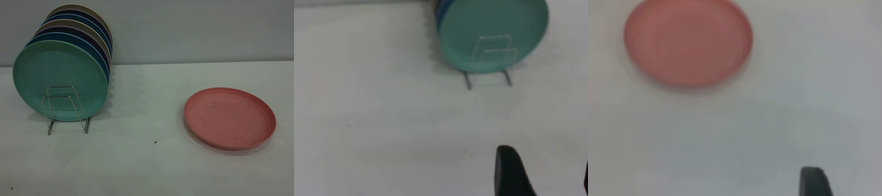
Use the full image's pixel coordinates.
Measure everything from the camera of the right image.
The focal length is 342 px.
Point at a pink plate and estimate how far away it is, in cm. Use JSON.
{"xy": [688, 37], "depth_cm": 56.6}
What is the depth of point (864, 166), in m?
0.484
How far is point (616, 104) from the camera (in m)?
0.491
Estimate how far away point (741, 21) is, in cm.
59.1
